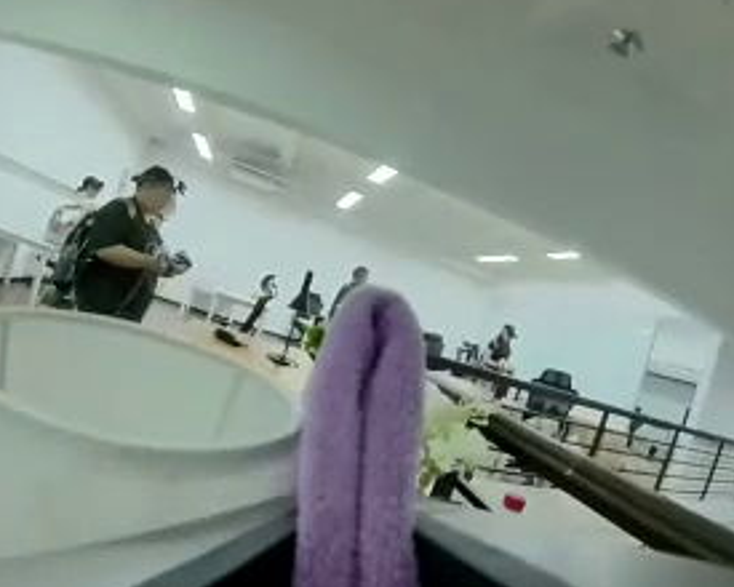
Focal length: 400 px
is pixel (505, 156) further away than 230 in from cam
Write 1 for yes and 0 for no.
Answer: 0
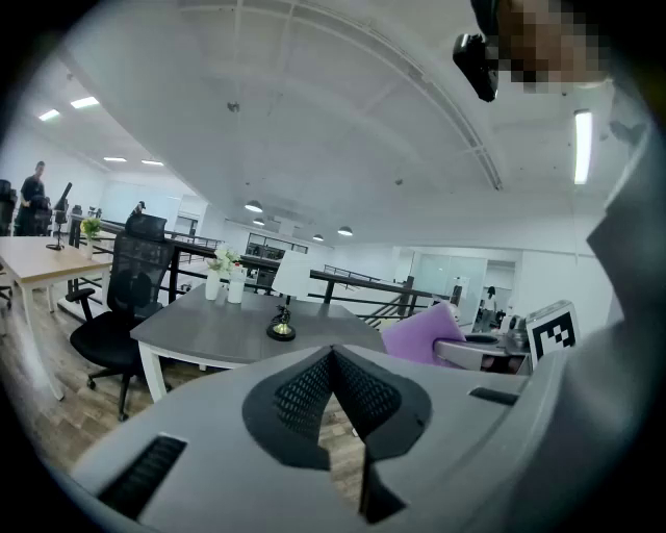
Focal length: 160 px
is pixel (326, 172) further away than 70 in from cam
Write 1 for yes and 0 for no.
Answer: 1
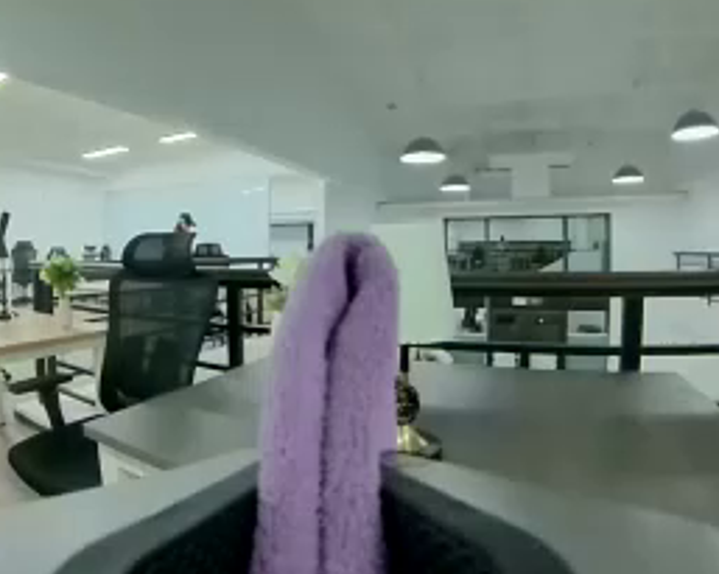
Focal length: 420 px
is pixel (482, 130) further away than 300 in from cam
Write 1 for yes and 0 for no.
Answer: 0
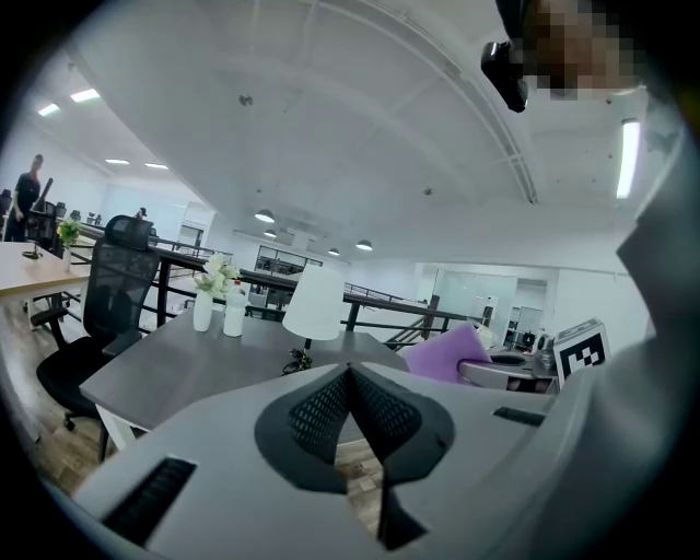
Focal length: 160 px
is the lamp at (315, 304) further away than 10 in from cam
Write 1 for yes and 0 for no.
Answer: 1
